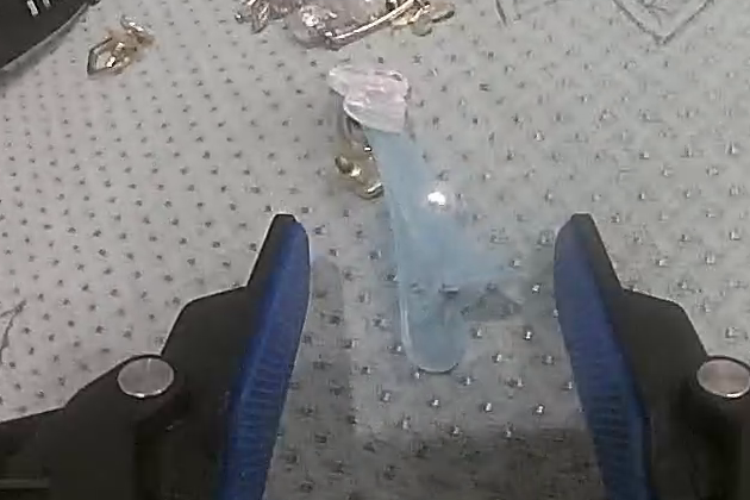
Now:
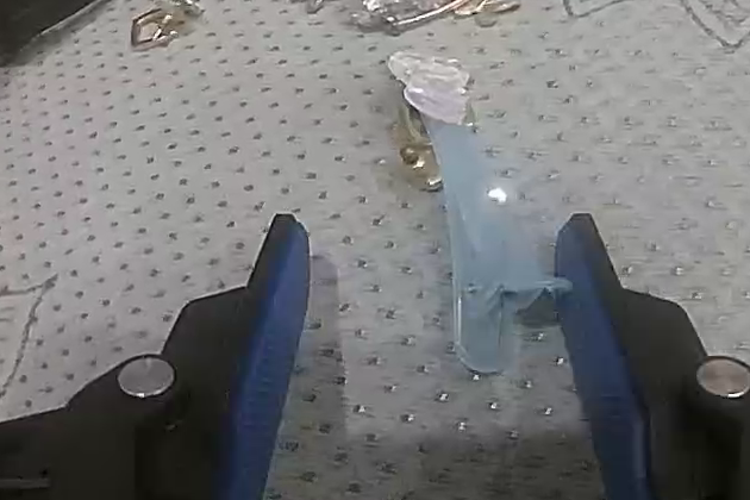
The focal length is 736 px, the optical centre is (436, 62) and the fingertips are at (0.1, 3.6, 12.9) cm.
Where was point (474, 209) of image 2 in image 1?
[416, 213]
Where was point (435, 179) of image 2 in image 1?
[374, 186]
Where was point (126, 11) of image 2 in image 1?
[83, 41]
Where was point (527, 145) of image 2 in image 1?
[462, 148]
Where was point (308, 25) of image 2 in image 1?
[253, 44]
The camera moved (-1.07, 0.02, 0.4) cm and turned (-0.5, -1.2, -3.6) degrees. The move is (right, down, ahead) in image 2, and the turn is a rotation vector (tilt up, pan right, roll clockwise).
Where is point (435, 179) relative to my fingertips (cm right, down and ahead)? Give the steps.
In image 1: (374, 186)
Lens distortion: small
Corrected for the turn = (374, 186) rotated by (0.5, 1.2, 3.6) degrees = (382, 176)
Shift in x = 382 − 435 = -53 px
Pixels from centre = 382 − 436 = -54 px
Depth = (focal length × move right − pixels from centre × move ahead) / shift = (736 × (-1.07) − (-54) × 0.4) / (-53) = (-787.52 − (-21.6)) / (-53) = -765.92 / (-53) = 14.5 cm
Right of the camera = (x − centre x) × depth / focal length = (435 − 436) × 14.5 / 736 = 0.0 cm
Down from the camera = (y − centre y) × depth / focal length = (179 − 62) × 14.5 / 736 = 2.3 cm
From the fingertips = (right, down, depth) − fingertips = (0.0, 2.3, 14.5) − (0.1, 3.6, 12.9) = (-0.1, -1.3, 1.6) cm
Is that point where the fingertips would close? no
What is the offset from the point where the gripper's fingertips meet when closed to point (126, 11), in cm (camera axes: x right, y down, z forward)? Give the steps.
In image 1: (83, 41)
Lens distortion: too large to triangulate
Depth ≈ 20.6 cm
Right of the camera ≈ -9.3 cm
Down from the camera ≈ -1.5 cm
From the fingertips = (right, down, depth) − fingertips = (-9.3, -1.5, 20.6) − (0.1, 3.6, 12.9) = (-9.4, -5.1, 7.7) cm
Is that point where the fingertips would close? no
